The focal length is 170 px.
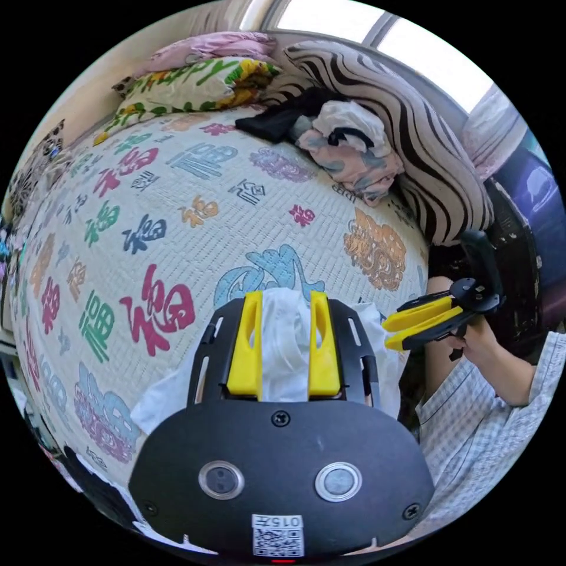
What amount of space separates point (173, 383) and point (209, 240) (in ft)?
0.85

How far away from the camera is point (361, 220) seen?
1.316 feet

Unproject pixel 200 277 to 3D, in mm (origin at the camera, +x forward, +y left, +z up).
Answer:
(263, 148, 19)

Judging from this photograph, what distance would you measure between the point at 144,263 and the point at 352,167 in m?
0.58

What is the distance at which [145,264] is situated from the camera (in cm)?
24.1

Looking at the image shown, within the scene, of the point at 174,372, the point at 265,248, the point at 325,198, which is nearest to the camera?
the point at 174,372

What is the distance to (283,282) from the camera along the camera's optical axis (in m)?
0.30

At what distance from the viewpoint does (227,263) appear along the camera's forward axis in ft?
0.92

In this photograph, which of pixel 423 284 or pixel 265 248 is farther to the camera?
pixel 423 284

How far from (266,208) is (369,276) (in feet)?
0.91

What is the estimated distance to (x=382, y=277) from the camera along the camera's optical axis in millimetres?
362

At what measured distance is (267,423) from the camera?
4.4cm

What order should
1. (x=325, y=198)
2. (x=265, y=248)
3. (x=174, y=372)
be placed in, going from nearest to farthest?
(x=174, y=372) → (x=265, y=248) → (x=325, y=198)

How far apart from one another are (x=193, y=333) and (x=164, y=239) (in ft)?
0.62

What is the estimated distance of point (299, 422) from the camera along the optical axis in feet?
0.15

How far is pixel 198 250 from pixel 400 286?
471 millimetres

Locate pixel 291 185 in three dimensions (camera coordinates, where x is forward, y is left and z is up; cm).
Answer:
(37.7, -1.2, 26.5)

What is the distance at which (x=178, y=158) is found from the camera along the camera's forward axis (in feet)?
1.07

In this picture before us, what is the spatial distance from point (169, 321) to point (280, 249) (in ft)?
0.78

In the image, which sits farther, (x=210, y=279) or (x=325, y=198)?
(x=325, y=198)

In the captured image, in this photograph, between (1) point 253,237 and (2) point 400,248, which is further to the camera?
(2) point 400,248

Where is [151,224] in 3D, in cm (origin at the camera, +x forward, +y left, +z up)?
(26.2, 28.3, 13.5)

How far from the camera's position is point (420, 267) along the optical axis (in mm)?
414
